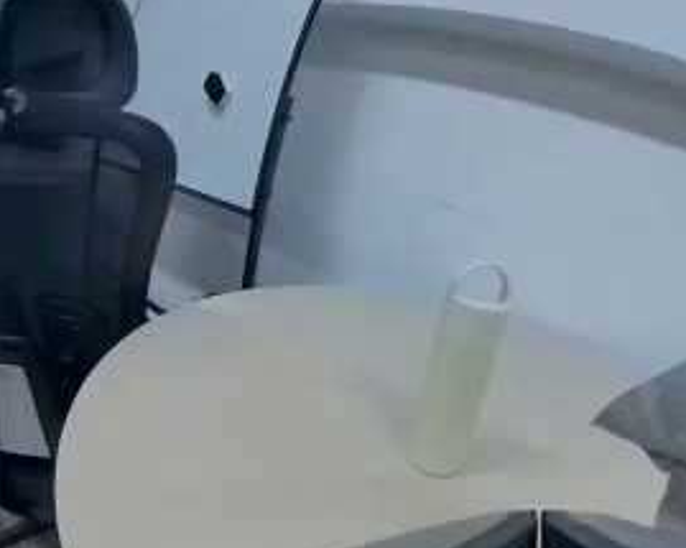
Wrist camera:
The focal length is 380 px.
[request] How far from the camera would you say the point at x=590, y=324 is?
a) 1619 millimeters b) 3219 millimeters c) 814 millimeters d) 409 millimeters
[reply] c
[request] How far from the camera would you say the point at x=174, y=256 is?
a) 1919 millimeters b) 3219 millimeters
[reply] a
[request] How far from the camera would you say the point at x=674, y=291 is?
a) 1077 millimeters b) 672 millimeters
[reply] b
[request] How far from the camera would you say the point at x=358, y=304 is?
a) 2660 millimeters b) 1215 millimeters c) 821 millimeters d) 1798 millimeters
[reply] c
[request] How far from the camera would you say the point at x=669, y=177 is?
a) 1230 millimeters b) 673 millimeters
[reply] b
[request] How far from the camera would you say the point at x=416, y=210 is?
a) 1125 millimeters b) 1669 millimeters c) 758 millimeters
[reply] a
